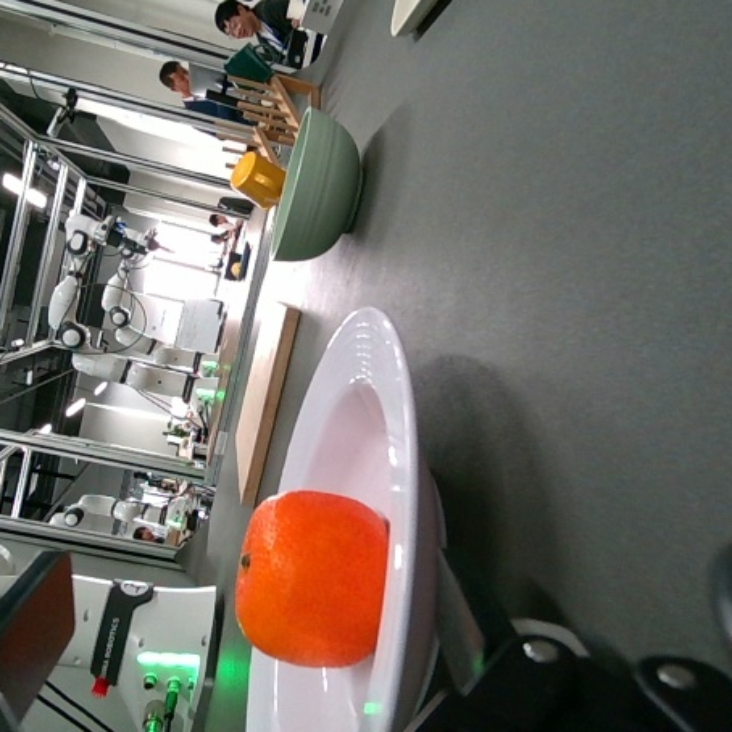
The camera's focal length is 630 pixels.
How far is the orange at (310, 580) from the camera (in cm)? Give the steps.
Physical size: about 6.8 cm
Edges: (300, 665), (322, 492)
Size in pixels = sqrt((322 - 300)^2 + (665 - 492)^2) = 174 px
Distance = focal length * physical size / size in pixels = 630 * 6.8 / 174 = 24.6 cm
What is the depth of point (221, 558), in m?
0.955
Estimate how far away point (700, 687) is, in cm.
9.2
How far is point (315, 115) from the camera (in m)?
0.499
